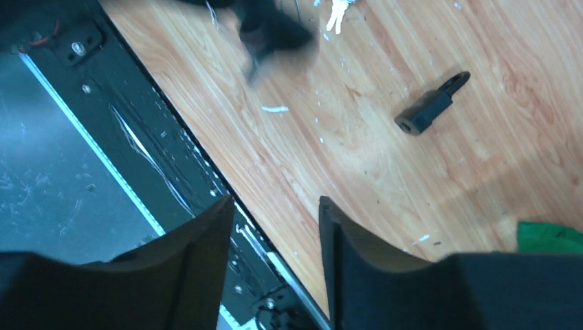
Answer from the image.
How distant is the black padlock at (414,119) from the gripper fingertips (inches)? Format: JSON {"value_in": 8.8}
